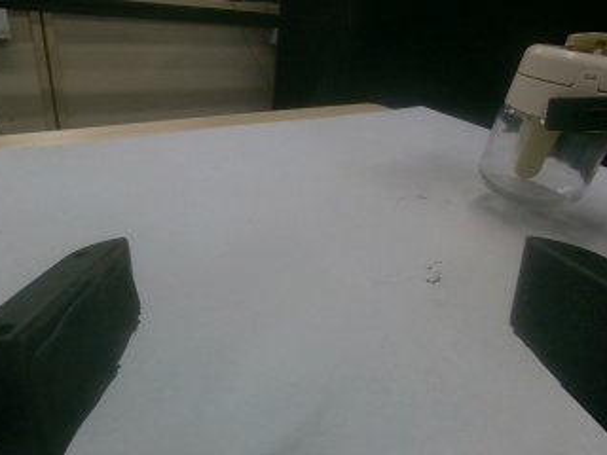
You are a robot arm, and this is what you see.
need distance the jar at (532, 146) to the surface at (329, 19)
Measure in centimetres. ~116.4 centimeters
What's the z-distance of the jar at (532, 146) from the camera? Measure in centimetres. ~32.7 centimeters
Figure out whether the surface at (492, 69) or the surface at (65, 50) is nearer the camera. the surface at (492, 69)
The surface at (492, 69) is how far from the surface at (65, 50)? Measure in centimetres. ~123.3 centimeters
